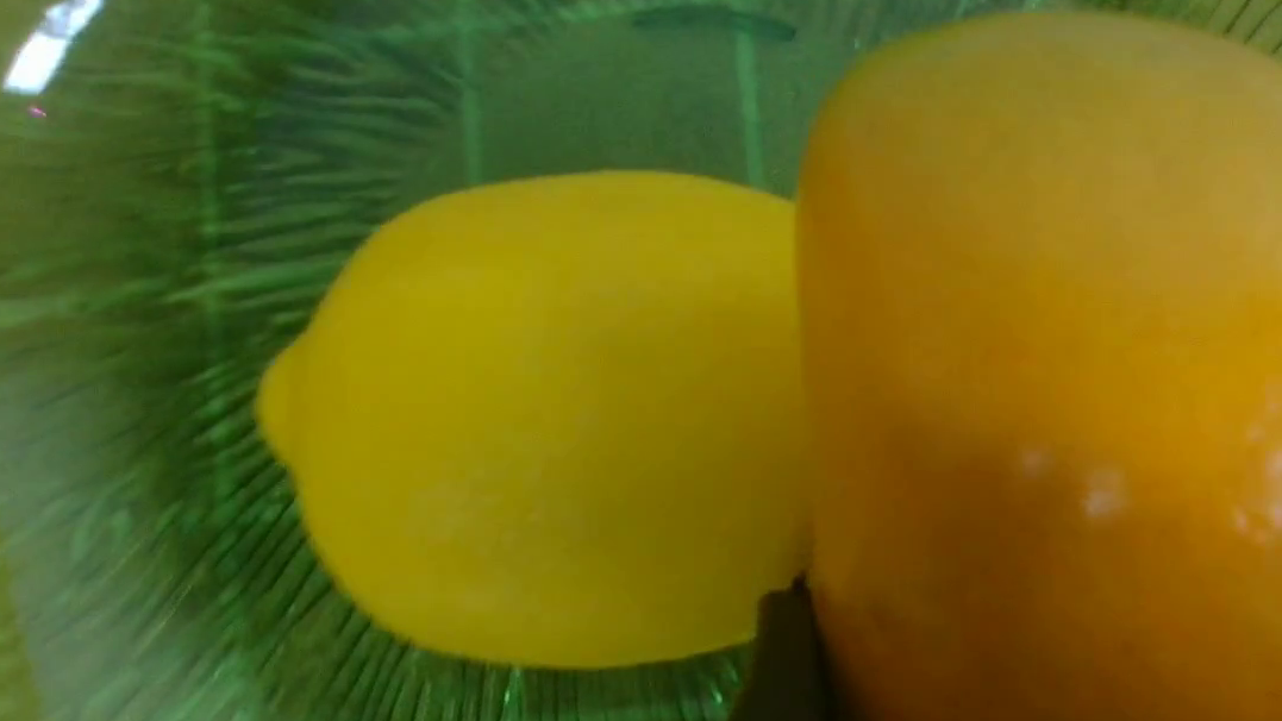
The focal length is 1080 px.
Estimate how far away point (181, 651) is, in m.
0.185
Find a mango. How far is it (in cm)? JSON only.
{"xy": [1115, 418], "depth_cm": 8.0}
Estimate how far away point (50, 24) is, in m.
0.173
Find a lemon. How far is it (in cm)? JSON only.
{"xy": [544, 418], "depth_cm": 13.0}
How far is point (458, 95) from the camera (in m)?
0.196
